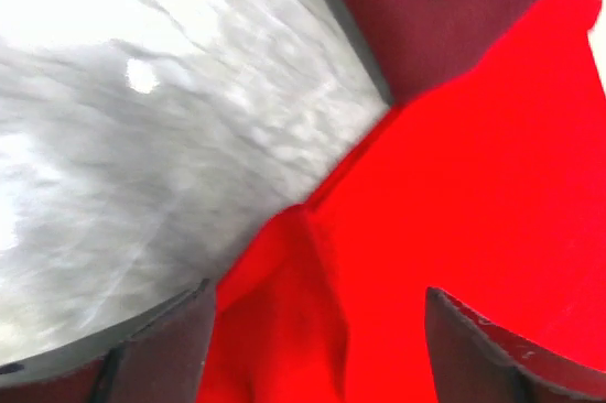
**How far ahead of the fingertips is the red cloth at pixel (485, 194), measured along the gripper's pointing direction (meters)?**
0.114 m

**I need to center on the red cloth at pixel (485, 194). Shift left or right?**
Right

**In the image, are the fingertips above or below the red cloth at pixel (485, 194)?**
Below

